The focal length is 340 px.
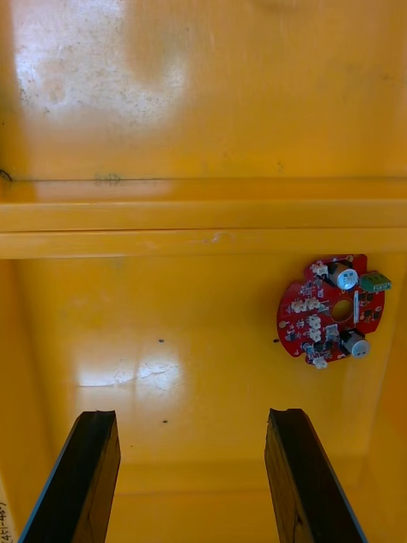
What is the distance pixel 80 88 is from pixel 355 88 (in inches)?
7.02

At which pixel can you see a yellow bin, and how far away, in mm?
(170,339), 278 mm

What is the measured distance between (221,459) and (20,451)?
0.588 ft

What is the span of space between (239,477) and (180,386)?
0.415 ft

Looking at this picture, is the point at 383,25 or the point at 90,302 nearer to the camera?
the point at 383,25

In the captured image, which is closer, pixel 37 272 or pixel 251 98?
pixel 251 98

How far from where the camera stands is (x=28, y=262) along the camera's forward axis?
0.821 ft

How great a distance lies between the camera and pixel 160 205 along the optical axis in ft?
0.572

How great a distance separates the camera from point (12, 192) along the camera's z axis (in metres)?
0.209

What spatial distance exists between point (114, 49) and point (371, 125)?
0.175 meters

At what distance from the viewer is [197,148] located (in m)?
0.226

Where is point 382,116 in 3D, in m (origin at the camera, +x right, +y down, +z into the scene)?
(0.120, -0.104, 0.223)

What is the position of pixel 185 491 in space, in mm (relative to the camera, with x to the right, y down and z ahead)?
(-19, 222, 344)

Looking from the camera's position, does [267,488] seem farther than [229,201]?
Yes

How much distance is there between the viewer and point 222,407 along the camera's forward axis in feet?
1.004

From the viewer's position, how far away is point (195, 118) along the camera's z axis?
22.0 cm

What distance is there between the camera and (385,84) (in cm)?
21.6

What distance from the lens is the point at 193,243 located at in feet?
0.598
